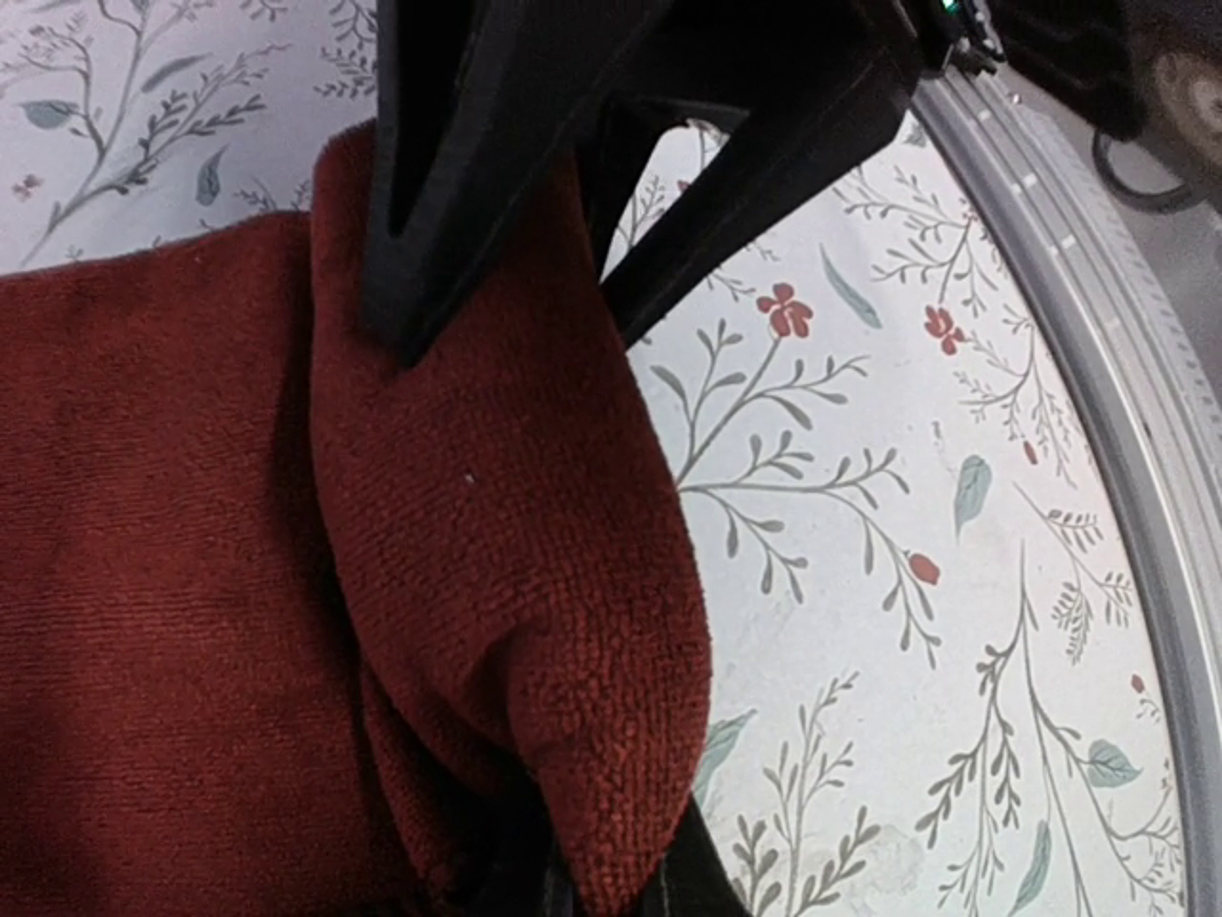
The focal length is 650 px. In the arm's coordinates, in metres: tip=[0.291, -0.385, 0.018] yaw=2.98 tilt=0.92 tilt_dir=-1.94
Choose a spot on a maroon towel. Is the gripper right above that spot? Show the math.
Maroon towel: pixel (325, 593)
Going straight down, the gripper lands at: (581, 773)
Gap right in the picture ≈ -0.048 m
Gap up in the picture ≈ 0.029 m
Picture right, in the arm's axes = (cos(yaw), sin(yaw)) = (cos(2.98), sin(2.98)) = (-0.987, 0.161)
Picture up, in the arm's axes = (-sin(yaw), cos(yaw)) = (-0.161, -0.987)
Move = gap right × picture right + gap up × picture up = -0.048 × (-0.987, 0.161) + 0.029 × (-0.161, -0.987) = (0.043, -0.036) m
New position = tip + move = (0.291, -0.385) + (0.043, -0.036) = (0.334, -0.421) m
Distance to move = √(0.043² + (-0.036)²) = 0.056 m
Lined up (within 0.02 m)? 0.056 ≥ 0.02, so no
